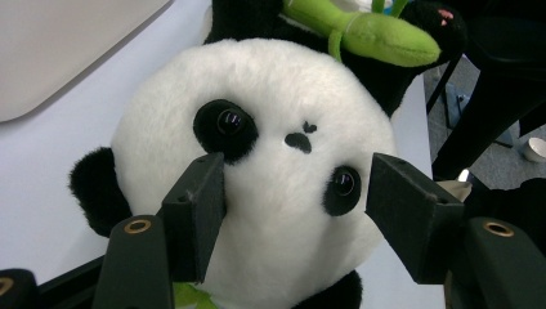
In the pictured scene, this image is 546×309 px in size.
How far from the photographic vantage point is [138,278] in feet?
0.160

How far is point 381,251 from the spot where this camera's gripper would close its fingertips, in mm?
118

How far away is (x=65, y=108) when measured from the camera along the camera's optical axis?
0.216 meters

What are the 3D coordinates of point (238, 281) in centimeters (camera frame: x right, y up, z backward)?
(-1.2, -4.3, -9.5)

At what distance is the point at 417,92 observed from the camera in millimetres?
291

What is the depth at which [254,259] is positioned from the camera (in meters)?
0.092

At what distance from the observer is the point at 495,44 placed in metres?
0.315

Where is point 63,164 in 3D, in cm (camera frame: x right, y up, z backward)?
(-14.5, -0.7, -19.2)

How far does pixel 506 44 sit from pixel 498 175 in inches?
42.61

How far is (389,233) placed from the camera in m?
0.084

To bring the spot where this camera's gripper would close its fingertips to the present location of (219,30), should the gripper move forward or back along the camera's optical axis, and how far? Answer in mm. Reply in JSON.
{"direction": "forward", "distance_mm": 28}

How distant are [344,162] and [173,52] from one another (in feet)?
0.775

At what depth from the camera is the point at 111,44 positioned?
24.6 cm

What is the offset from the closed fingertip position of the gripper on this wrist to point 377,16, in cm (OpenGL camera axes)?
(3.3, 6.4, 0.0)

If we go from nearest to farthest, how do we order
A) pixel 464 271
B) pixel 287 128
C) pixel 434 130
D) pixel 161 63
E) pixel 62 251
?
1. pixel 464 271
2. pixel 287 128
3. pixel 62 251
4. pixel 161 63
5. pixel 434 130

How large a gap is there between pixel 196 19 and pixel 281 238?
28.1 centimetres

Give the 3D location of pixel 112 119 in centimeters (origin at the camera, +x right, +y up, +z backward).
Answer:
(-12.6, 2.8, -21.8)

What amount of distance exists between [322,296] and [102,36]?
0.850ft

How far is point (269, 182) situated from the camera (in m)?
0.093

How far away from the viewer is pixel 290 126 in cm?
10.2

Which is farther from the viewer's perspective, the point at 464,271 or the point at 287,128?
the point at 287,128

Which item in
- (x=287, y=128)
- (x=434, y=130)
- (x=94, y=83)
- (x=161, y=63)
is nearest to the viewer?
(x=287, y=128)

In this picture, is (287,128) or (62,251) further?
(62,251)

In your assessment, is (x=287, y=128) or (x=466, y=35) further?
(x=466, y=35)

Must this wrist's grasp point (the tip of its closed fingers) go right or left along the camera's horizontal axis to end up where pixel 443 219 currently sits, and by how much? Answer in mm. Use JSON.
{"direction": "right", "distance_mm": 31}

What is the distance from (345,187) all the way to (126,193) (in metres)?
0.077

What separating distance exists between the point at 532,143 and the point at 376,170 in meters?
1.547
